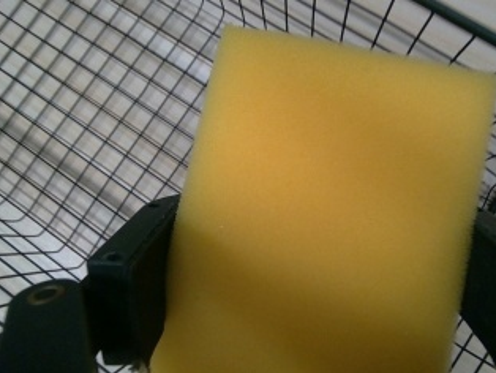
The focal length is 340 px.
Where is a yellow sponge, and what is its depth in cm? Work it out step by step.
Location: (323, 234)
Opposite edges: (182, 199), (467, 249)
Size in the image = √((467 - 182)² + (249 - 199)²) = 289 px
Actual size ≈ 6.7 cm
Distance from the camera = focal length × actual size / size in the image = 340 × 6.7 / 289 = 7.9 cm
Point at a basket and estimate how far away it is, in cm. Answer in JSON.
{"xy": [73, 78], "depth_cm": 18.0}
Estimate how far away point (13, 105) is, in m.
0.180
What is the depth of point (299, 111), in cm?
7.9
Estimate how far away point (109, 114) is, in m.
0.176
